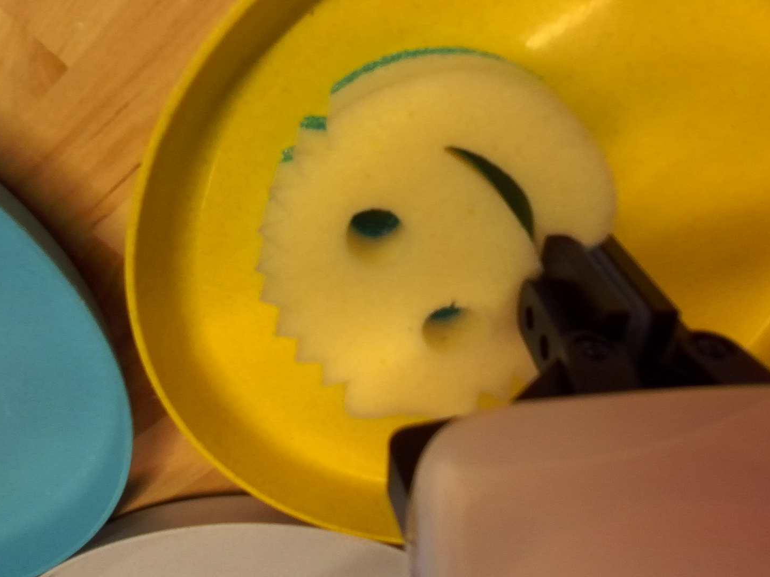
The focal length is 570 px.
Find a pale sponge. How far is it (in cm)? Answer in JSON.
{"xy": [398, 249], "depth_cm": 15.1}
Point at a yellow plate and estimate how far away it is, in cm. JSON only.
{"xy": [711, 87], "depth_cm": 17.0}
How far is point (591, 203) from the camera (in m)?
0.143
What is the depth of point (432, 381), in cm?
16.8
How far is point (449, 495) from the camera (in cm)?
6.9
